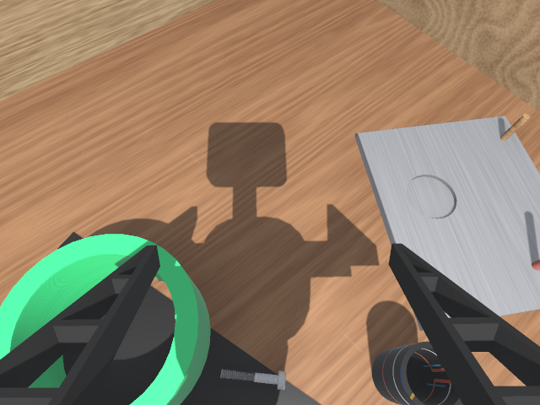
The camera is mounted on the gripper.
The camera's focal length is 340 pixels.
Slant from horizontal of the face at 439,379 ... 89°
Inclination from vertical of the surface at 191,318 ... 90°
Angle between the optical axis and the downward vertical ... 26°
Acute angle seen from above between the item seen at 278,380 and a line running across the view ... 6°
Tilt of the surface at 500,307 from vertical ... 90°
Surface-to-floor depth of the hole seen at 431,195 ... 3 mm
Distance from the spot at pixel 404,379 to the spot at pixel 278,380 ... 70 mm
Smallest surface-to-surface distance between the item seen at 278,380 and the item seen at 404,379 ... 51 mm
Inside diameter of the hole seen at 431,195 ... 36 mm
